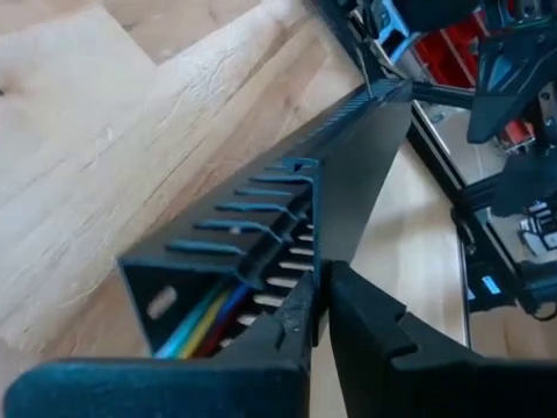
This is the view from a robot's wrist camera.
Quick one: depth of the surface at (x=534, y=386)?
Approx. 34 millimeters
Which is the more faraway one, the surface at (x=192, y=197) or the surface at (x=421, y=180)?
The surface at (x=421, y=180)
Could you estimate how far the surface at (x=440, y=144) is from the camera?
Approx. 604 millimeters
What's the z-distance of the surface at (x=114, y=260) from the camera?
Approx. 163 millimeters
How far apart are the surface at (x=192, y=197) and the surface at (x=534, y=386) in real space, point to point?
Approx. 189 millimeters
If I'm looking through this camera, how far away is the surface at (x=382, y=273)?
Approx. 336 millimeters
